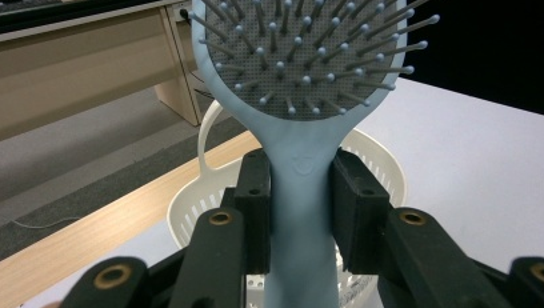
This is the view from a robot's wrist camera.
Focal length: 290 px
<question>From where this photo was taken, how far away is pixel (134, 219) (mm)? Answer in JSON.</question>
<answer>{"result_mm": 355}</answer>
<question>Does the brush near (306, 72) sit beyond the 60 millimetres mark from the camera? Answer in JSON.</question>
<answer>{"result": true}</answer>
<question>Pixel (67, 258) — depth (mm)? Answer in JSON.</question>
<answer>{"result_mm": 320}</answer>
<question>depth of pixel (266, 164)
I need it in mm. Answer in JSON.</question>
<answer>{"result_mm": 94}</answer>
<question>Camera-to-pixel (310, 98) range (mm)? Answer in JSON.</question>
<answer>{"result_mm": 88}</answer>
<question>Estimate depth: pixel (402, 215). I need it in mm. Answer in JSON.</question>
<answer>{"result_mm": 71}</answer>
